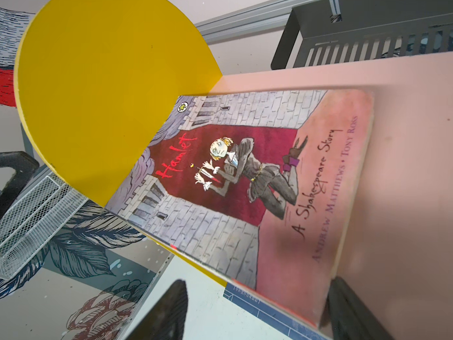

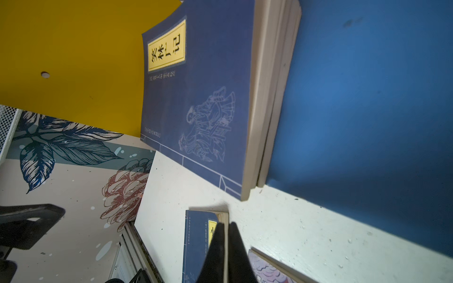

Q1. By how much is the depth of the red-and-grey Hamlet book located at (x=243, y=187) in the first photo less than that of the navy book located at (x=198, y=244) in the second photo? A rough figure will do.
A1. 18 cm

